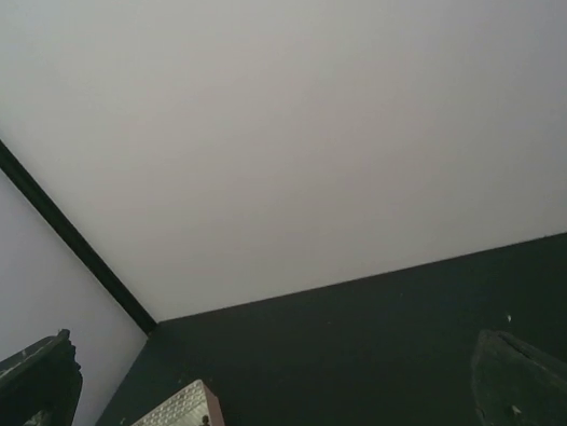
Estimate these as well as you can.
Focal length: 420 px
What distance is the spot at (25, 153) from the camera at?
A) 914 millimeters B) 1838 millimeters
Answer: A) 914 millimeters
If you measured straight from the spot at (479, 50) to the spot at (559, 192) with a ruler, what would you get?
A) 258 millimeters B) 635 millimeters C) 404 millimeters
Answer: A) 258 millimeters
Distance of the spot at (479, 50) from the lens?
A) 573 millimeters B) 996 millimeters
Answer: A) 573 millimeters
